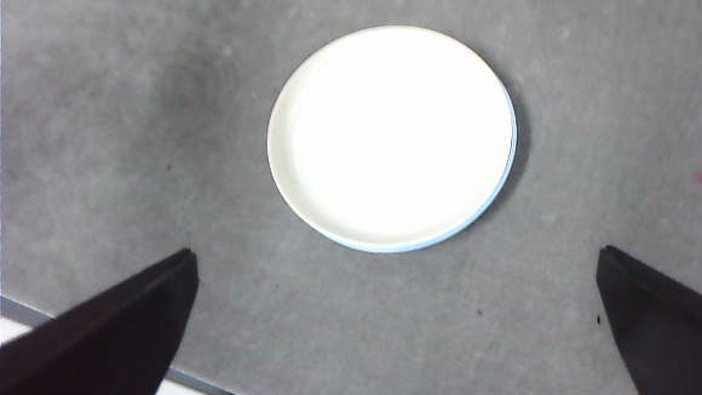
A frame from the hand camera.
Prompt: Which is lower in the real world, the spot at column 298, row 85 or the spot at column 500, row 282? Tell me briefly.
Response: The spot at column 500, row 282 is lower.

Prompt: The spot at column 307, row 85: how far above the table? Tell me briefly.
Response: It's 18 millimetres up.

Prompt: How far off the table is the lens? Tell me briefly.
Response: The camera is at 419 millimetres.

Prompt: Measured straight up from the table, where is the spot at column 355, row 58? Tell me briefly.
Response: It's 18 millimetres up.

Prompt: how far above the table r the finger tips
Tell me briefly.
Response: The tips are 299 millimetres up.

